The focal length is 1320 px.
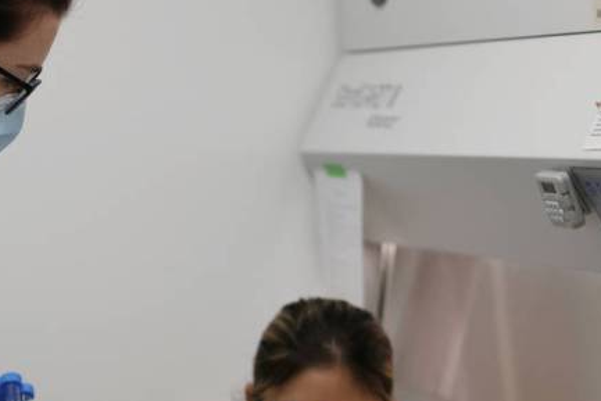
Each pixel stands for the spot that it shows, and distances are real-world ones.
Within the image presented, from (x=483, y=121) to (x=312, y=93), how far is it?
2.05 ft

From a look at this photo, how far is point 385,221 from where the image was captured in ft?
8.26

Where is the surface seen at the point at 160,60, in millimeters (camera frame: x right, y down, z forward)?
(-262, -262, 2487)

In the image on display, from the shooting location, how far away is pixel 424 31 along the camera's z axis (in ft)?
7.69

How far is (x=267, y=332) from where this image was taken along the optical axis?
2.13 metres

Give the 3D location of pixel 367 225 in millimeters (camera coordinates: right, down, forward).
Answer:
(126, 48, 2554)

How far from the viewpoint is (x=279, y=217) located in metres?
2.62

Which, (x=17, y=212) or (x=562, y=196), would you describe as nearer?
(x=562, y=196)

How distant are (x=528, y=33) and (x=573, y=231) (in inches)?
12.2

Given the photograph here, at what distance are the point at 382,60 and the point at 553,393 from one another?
68 cm

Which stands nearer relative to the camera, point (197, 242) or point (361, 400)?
point (361, 400)

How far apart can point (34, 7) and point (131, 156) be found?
1.00 metres

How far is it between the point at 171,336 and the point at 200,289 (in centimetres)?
11

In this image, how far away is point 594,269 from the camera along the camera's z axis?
2051 millimetres

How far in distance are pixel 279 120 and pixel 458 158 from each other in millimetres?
584

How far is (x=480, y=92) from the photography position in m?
2.12

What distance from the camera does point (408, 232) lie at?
8.11ft

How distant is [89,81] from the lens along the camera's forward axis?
2.42 metres

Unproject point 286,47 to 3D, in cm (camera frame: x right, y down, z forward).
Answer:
(-3, -29, 261)

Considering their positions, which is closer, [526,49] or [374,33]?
[526,49]

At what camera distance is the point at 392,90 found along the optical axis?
238 centimetres
